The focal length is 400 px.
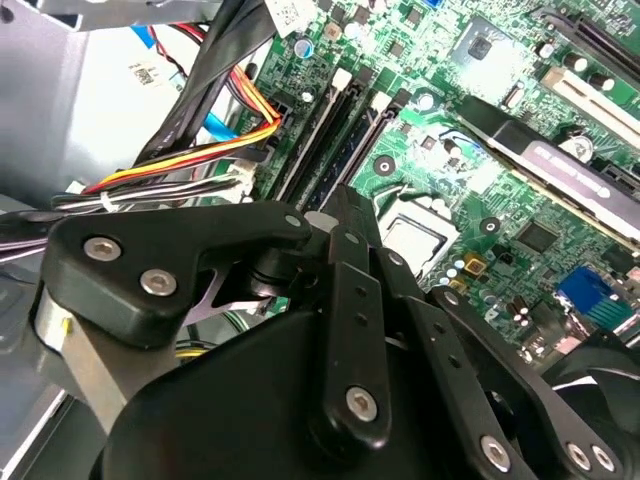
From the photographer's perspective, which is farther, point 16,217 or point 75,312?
point 16,217

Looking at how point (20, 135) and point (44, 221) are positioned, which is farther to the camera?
point (20, 135)

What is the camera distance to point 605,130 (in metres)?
0.203

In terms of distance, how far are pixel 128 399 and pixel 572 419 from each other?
93mm

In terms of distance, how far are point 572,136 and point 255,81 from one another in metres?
0.162

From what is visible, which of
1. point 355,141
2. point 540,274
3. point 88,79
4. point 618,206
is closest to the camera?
point 618,206

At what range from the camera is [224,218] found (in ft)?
0.326

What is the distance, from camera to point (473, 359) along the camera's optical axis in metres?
0.105

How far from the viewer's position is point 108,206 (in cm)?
16.9

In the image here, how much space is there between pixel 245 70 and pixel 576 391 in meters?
0.246

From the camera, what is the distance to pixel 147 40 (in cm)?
15.3

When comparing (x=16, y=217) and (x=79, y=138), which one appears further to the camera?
(x=79, y=138)

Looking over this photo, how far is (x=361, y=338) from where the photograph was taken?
77mm

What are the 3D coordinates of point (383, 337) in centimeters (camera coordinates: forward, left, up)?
(8.1, -1.3, -2.0)

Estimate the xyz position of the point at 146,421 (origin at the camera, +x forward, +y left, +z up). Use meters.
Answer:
(0.053, 0.023, -0.025)

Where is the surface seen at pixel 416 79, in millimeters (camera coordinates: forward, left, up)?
(194, -48, 78)

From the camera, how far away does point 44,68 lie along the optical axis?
0.211m

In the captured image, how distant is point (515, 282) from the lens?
254 mm

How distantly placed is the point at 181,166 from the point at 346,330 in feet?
0.384

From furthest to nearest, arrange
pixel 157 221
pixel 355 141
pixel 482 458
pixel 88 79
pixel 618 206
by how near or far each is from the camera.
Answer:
pixel 88 79 > pixel 355 141 > pixel 618 206 > pixel 157 221 > pixel 482 458

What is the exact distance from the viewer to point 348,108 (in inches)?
7.63

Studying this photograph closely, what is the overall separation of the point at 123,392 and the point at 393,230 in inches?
7.34

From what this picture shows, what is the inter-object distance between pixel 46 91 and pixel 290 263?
0.200 m
